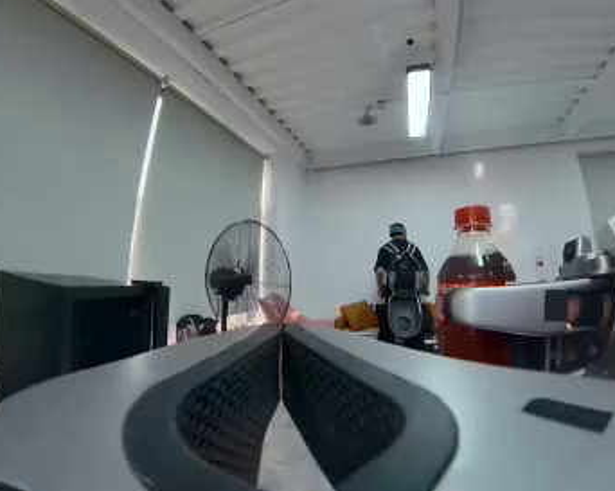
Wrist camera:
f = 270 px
Next: the spot at pixel column 162, row 261 or the spot at pixel column 446, row 333, which is closer to the camera?
a: the spot at pixel column 162, row 261 b: the spot at pixel column 446, row 333
=> b
Figure out the depth difference between the spot at pixel column 254, row 103 and the closer spot at pixel column 347, row 24
a: 0.5 metres b: 2.0 metres c: 0.2 metres d: 1.0 metres
=> d
Compute the norm of the vector from the spot at pixel column 254, row 103 to the spot at pixel column 310, row 222.
a: 4.8 metres b: 2.2 metres
=> b
Depth to the spot at pixel column 108, row 207, please.
a: 0.8 metres b: 1.5 metres
=> b
